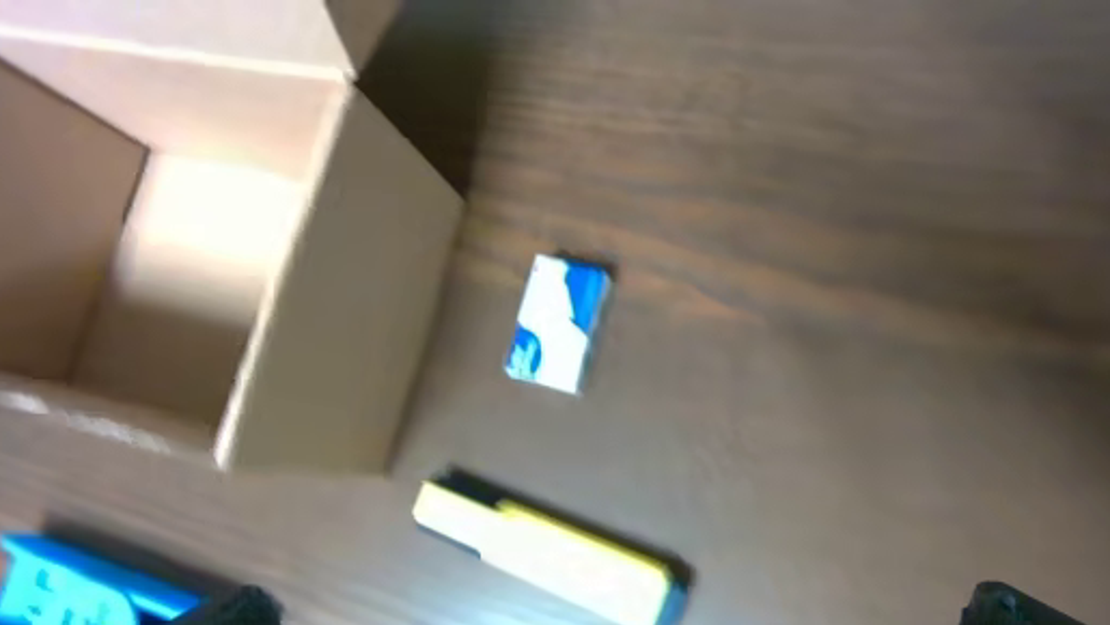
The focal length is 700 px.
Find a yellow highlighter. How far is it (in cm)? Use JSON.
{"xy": [615, 578], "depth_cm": 27.3}
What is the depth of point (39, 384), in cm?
30.0
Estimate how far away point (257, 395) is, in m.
0.22
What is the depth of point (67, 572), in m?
0.31
